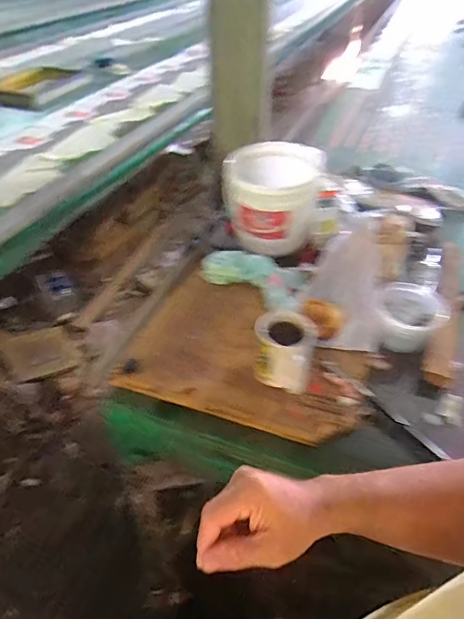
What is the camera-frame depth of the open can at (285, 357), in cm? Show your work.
Opposite edges: (289, 310), (289, 393)
Physical size across the view ≈ 13.3 cm
Size in the image = 393 - 310 = 83 px
Focal length ≈ 440 px
Depth = focal length · physical size / size in the image = 440 · 13.3 / 83 = 70.5 cm
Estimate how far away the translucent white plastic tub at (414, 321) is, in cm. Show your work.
Opposite edges: (408, 282), (408, 353)
Physical size across the view ≈ 13.1 cm
Size in the image = 353 - 282 = 71 px
Depth = focal length · physical size / size in the image = 440 · 13.1 / 71 = 81.2 cm
